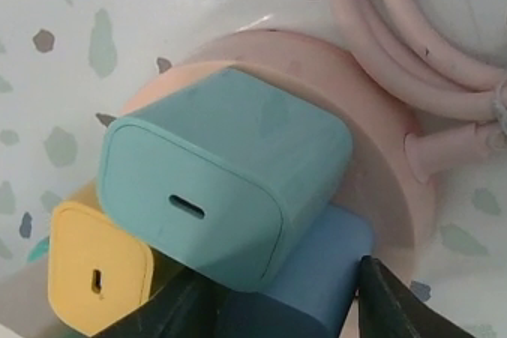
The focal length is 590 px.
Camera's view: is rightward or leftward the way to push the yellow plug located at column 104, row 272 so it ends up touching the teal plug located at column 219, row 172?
rightward
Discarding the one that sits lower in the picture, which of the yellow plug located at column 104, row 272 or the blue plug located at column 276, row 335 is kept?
the yellow plug
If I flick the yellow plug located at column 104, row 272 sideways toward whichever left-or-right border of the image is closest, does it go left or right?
left
